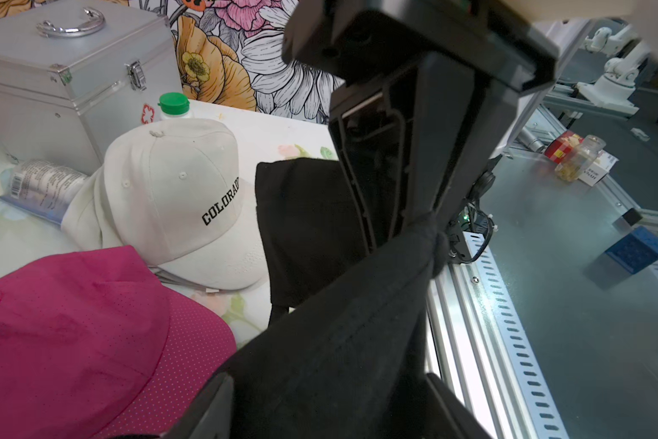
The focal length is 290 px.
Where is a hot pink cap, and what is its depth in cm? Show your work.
Location: (65, 354)
Endpoints: (9, 274), (111, 436)
Span in pixels = √((111 - 9)² + (436 - 274)²) = 191 px
True span ≈ 16.0 cm
Depth = focal length · true span / span in pixels = 290 · 16.0 / 191 = 24.3 cm
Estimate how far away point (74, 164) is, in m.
0.428
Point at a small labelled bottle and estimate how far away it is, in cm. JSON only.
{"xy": [585, 153], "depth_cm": 64.5}
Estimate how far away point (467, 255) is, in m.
0.462
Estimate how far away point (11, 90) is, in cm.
35.7
